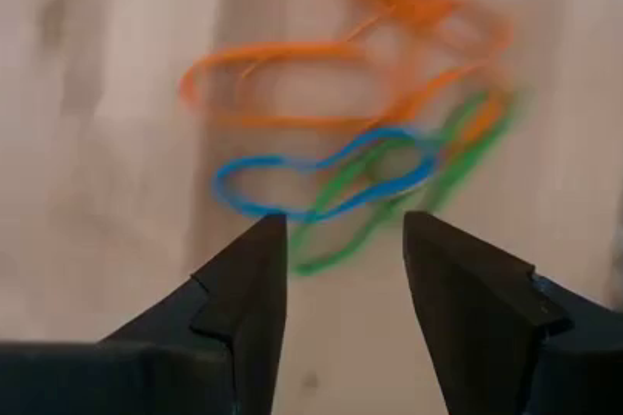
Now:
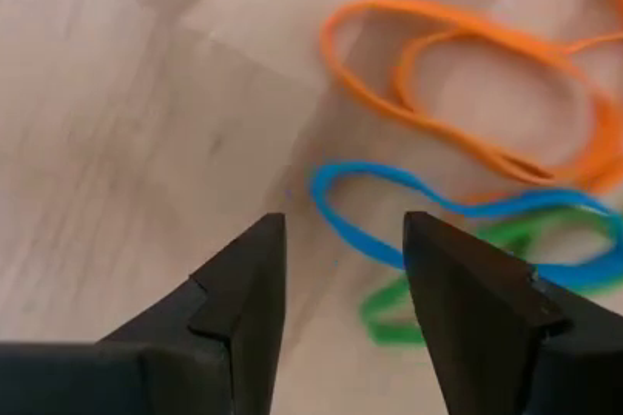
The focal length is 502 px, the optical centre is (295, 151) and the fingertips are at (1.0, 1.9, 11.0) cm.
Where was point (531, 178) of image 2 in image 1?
[358, 128]
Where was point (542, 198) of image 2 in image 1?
[370, 138]
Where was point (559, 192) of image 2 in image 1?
[377, 130]
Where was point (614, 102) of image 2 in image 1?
[396, 58]
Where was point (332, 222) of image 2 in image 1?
[236, 205]
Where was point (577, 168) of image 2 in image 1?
[386, 110]
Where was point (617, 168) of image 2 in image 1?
[417, 99]
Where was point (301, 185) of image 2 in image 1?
[208, 189]
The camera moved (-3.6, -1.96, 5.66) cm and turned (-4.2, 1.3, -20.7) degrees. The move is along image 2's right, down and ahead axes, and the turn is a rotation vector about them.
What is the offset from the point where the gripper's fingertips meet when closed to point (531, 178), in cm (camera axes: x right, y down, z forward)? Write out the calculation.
Match in image 1: (358, 128)
Lens distortion: small
Without the rotation = (358, 128) rotated by (4.2, -1.3, 20.7) degrees = (358, 114)
Disparity in x = 358 - 531 = -173 px
Pixels from centre = 358 - 295 = 63 px
Depth = (focal length · move right - pixels from centre · move ahead) / disparity = (502 · (-3.6) - 63 · 5.66) / (-173) = (-1807.2 - 356.58) / (-173) = -2163.78 / (-173) = 12.5 cm
Right of the camera = (x - centre x) · depth / focal length = (531 - 295) · 12.5 / 502 = 5.9 cm
Down from the camera = (y - centre y) · depth / focal length = (178 - 151) · 12.5 / 502 = 0.7 cm
Offset = (right, down, depth) - fingertips = (5.9, 0.7, 12.5) - (1.0, 1.9, 11.0) = (4.9, -1.2, 1.5) cm
Would closing now pinch that exact spot? no
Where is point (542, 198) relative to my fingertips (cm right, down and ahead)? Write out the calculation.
Match in image 1: (370, 138)
Lens distortion: small
Without the rotation = (370, 138) rotated by (4.2, -1.3, 20.7) degrees = (365, 127)
Disparity in x = 365 - 542 = -177 px
Pixels from centre = 365 - 295 = 70 px
Depth = (focal length · move right - pixels from centre · move ahead) / disparity = (502 · (-3.6) - 70 · 5.66) / (-177) = (-1807.2 - 396.2) / (-177) = -2203.4 / (-177) = 12.4 cm
Right of the camera = (x - centre x) · depth / focal length = (542 - 295) · 12.4 / 502 = 6.1 cm
Down from the camera = (y - centre y) · depth / focal length = (198 - 151) · 12.4 / 502 = 1.2 cm
Offset = (right, down, depth) - fingertips = (6.1, 1.2, 12.4) - (1.0, 1.9, 11.0) = (5.1, -0.7, 1.4) cm
Would closing now pinch that exact spot? no
